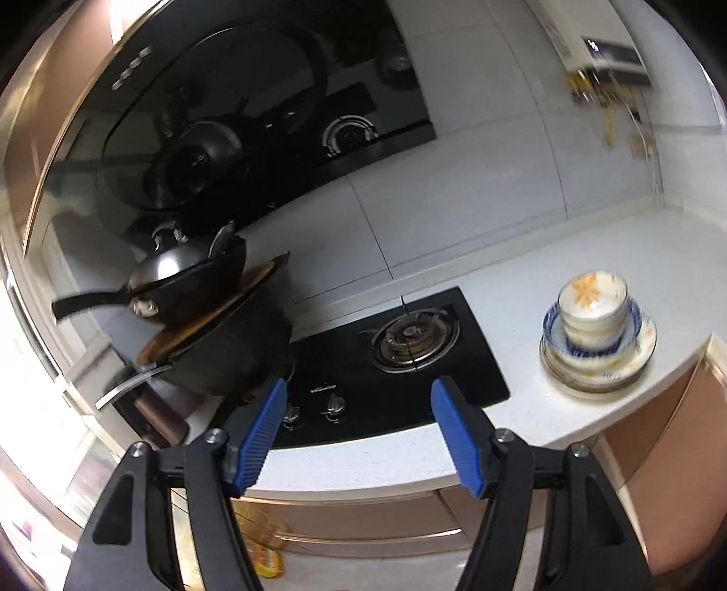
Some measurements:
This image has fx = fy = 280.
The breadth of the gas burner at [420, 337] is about 0.204 m.
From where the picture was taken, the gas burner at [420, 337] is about 0.558 m away.
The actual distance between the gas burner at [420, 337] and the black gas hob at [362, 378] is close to 0.144 m.
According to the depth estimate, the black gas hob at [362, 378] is 0.556 m from the camera.
